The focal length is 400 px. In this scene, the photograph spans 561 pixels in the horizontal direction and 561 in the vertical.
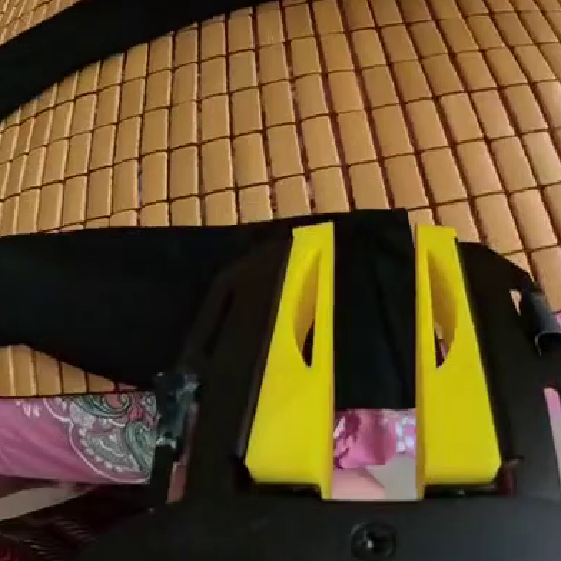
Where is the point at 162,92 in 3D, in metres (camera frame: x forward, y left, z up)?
(0.261, 0.088, 0.127)

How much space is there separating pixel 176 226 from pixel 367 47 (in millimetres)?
167

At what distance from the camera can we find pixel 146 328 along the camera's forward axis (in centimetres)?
22.2

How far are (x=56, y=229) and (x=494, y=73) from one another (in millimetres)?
306

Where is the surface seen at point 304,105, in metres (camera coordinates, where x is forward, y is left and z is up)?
(0.232, -0.011, 0.107)

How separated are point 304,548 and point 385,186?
0.630 feet

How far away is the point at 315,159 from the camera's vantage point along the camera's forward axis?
8.77 inches

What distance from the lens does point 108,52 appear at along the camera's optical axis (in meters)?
0.281

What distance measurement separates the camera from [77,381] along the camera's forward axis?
0.760ft

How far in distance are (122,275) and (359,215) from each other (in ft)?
0.457

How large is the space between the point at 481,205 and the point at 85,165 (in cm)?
25.8

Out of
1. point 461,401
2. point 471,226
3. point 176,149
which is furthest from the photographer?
point 176,149

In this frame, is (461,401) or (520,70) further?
(520,70)

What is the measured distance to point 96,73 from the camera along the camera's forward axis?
0.928 ft

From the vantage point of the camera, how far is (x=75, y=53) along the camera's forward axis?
290 mm

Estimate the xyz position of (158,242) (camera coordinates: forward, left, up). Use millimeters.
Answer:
(230, 71, 20)

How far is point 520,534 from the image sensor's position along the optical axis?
4.3 cm

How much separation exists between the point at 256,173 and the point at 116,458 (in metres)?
0.195

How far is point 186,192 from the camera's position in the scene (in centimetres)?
23.7

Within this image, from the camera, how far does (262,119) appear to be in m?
0.238

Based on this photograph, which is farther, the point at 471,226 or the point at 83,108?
the point at 83,108

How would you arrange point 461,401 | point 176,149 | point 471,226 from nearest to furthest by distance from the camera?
1. point 461,401
2. point 471,226
3. point 176,149
